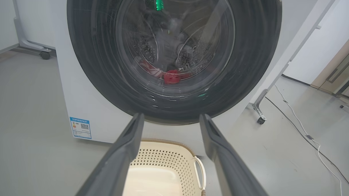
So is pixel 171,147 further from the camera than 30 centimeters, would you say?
yep
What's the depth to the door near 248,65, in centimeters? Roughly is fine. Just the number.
33
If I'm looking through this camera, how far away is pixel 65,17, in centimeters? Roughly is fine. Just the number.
28
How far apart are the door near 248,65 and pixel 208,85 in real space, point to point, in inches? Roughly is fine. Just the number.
5
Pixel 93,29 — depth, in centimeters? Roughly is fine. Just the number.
29
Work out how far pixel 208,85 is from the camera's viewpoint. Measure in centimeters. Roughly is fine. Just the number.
40
